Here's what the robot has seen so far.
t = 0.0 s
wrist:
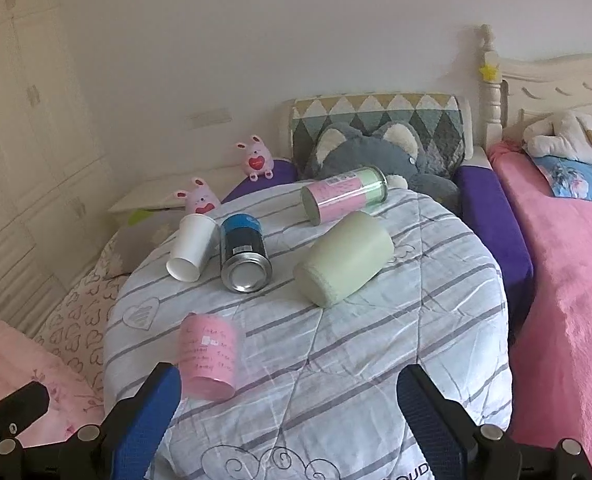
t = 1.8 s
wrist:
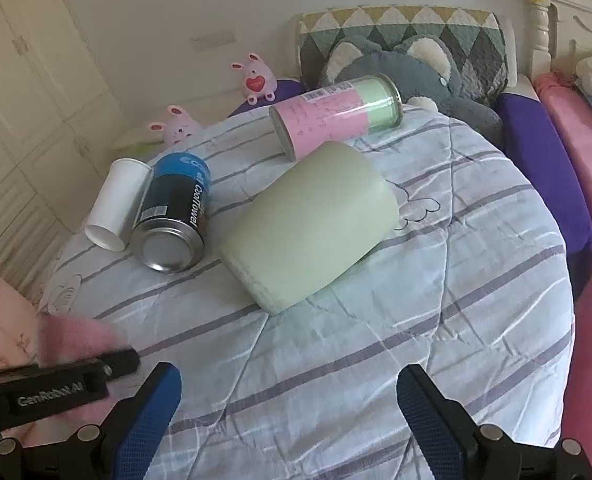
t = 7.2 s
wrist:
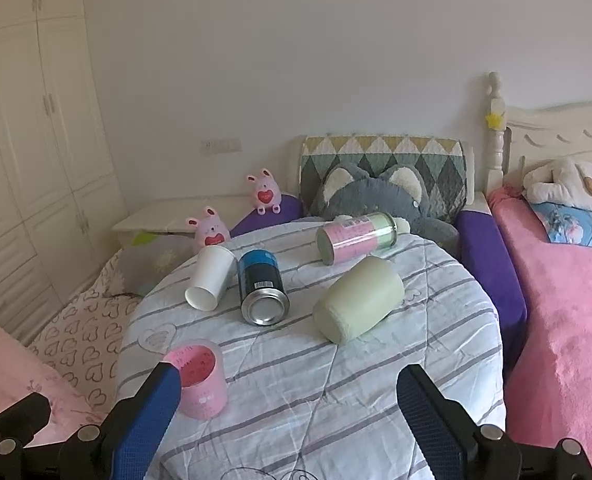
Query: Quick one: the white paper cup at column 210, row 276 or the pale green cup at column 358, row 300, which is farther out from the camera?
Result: white paper cup
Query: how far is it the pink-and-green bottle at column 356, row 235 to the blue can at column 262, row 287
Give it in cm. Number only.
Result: 19.5
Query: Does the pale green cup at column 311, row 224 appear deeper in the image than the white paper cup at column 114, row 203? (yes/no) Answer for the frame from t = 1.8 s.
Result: no
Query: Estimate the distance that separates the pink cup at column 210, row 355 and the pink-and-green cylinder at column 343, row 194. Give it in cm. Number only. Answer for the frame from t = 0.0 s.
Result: 32.2
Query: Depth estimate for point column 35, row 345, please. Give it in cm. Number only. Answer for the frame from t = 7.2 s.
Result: 103.2
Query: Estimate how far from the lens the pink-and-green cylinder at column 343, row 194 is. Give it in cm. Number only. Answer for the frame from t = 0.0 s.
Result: 49.0
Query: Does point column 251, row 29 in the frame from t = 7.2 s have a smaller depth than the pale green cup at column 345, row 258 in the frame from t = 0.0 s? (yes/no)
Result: no
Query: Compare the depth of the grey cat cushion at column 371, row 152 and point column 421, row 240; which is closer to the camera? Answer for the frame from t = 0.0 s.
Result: point column 421, row 240
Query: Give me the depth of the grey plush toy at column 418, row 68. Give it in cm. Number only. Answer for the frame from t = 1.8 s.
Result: 72.0
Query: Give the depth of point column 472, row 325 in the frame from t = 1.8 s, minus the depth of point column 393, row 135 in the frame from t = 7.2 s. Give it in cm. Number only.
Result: -110.3
